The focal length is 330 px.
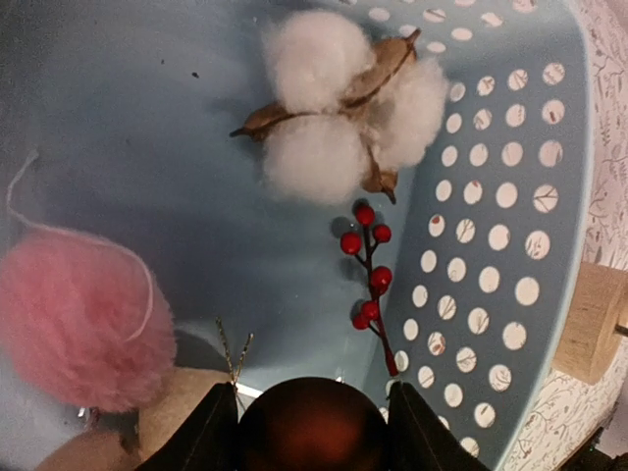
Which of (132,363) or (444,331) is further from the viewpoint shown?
(444,331)

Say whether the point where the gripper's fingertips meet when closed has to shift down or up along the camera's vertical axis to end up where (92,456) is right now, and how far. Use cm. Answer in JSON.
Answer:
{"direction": "down", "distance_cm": 2.5}

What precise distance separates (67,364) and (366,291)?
11.9 centimetres

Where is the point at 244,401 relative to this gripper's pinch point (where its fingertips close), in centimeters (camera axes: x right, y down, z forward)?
(-2.9, 2.2, 3.7)

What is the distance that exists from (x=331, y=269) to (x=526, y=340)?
0.265 feet

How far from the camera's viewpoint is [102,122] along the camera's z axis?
0.098 m

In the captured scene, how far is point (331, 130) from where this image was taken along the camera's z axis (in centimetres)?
10.1

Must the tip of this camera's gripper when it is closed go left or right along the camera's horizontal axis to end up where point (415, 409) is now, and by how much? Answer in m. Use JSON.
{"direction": "right", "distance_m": 0.026}

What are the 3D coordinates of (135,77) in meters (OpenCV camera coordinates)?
(-0.063, -0.055, 0.100)

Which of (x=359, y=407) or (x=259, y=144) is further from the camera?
(x=259, y=144)

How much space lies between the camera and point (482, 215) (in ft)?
0.360

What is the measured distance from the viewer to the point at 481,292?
0.344ft

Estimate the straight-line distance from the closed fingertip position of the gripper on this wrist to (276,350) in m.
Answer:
0.042

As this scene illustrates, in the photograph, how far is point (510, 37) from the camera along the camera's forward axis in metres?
0.094

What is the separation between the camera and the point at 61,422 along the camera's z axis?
10.0cm

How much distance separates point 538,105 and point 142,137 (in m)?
0.138

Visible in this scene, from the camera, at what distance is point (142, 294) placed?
3.31 inches

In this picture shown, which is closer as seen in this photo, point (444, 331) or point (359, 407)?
point (359, 407)

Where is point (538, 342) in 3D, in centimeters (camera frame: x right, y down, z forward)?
(6.9, 3.4, 8.2)

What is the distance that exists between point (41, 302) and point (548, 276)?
0.468 ft

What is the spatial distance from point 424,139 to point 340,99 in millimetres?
34

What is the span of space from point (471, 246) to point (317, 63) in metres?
0.082

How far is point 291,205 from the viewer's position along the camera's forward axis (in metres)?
0.128

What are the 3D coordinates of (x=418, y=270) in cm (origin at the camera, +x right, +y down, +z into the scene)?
(4.5, 1.7, 13.5)

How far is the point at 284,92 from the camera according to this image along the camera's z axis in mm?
96
